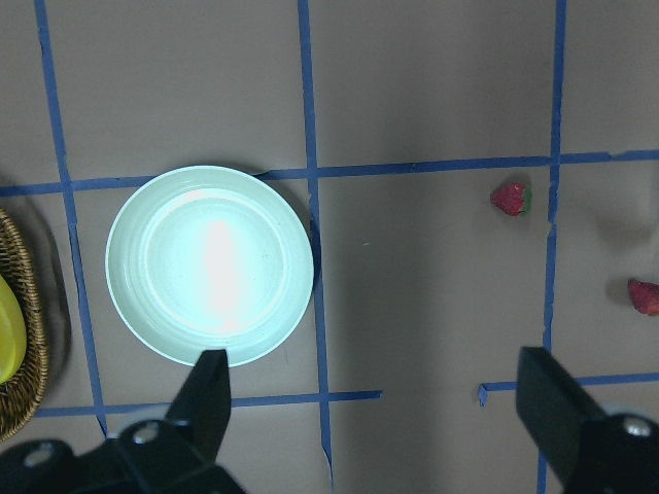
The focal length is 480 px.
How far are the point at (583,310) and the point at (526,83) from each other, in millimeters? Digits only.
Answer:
240
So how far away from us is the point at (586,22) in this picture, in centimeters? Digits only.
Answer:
44.9
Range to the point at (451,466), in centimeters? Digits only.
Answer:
53.5
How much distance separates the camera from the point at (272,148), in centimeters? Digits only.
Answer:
46.3
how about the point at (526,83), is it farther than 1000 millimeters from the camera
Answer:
No.
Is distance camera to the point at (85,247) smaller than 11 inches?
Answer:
No.
